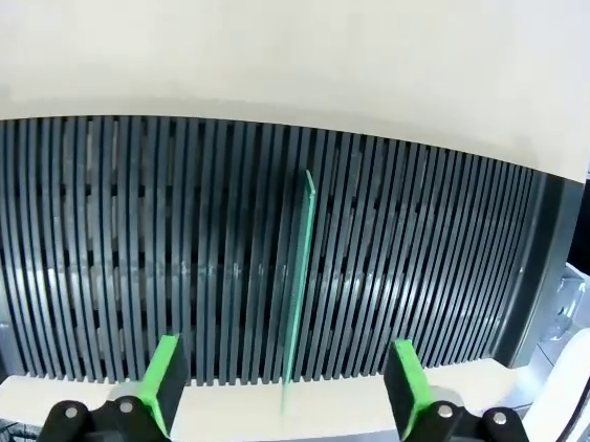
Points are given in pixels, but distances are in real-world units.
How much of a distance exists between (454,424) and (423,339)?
20.9 cm

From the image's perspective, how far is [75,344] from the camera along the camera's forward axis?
21.0cm

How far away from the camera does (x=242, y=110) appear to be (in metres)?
0.22

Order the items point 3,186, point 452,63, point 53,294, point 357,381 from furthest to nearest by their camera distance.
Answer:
point 357,381 → point 452,63 → point 53,294 → point 3,186

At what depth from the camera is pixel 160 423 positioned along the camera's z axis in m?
0.09

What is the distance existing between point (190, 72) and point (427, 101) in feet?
0.53

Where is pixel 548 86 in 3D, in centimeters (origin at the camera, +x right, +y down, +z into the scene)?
(23.3, -12.6, 27.3)

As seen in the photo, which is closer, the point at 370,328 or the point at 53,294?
the point at 53,294

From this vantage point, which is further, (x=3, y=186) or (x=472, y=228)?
(x=472, y=228)

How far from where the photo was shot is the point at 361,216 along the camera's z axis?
23.5cm

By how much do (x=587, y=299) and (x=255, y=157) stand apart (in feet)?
6.27

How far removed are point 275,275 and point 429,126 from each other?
0.502ft

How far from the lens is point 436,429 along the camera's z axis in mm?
80

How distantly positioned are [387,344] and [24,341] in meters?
0.27

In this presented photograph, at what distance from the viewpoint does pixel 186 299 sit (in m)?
0.22

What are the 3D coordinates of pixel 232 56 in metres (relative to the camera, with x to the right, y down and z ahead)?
(-0.037, -0.101, 0.211)

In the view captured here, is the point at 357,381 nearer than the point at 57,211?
No

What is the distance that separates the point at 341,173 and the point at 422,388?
0.15 m

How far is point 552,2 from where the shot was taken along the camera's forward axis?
0.25 metres

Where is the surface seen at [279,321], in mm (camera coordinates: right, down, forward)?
(-10, 66, 243)

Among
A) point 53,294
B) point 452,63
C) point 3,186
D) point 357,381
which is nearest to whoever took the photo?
point 3,186

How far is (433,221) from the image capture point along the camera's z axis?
253 millimetres

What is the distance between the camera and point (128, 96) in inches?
7.94
